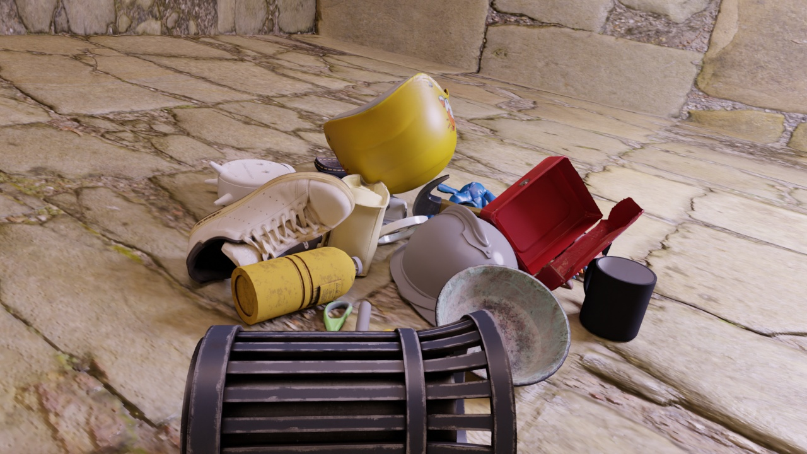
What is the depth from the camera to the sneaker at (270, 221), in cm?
73.9
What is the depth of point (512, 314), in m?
0.65
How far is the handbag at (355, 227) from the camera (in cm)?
84.0
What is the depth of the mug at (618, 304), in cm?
78.8
